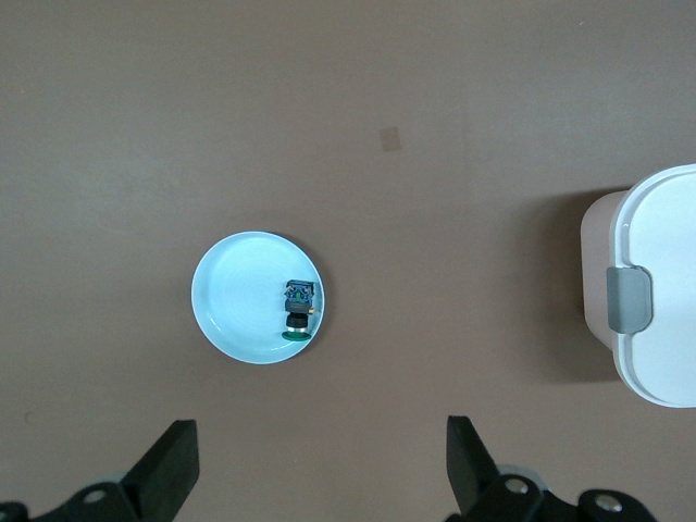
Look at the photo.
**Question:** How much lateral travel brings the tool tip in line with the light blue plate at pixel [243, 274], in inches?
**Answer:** 5.5 inches to the left

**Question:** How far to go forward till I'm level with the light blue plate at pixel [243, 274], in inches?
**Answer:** 16.6 inches

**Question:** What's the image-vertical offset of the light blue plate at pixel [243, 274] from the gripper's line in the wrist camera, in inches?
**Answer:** 0.5 inches up

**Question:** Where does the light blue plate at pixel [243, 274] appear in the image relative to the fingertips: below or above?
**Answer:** above

